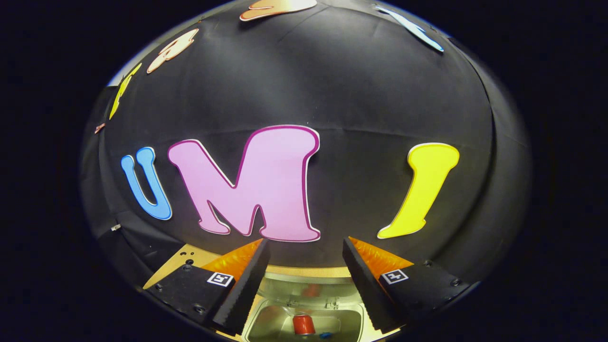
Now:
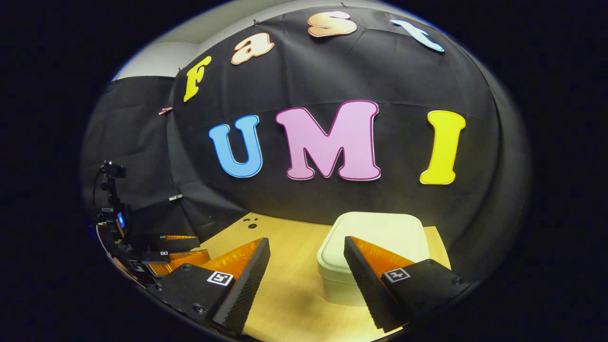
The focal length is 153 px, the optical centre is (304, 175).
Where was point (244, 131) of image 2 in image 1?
[145, 168]
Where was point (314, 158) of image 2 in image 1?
[224, 214]
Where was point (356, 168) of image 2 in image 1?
[284, 229]
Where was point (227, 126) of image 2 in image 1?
[131, 158]
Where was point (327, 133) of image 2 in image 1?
[233, 183]
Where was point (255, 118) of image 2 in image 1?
[151, 151]
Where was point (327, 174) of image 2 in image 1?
[245, 232]
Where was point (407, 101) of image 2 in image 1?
[379, 127]
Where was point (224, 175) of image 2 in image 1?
[145, 212]
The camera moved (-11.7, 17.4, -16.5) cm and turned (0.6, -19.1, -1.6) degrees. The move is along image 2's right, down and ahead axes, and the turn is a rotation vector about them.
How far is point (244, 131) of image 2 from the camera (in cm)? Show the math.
Match in image 1: (145, 168)
Lens distortion: too large to triangulate
Estimated depth ≈ 57.5 cm
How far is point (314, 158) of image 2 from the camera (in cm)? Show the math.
Match in image 1: (224, 214)
Lens distortion: too large to triangulate
Estimated depth ≈ 53.4 cm
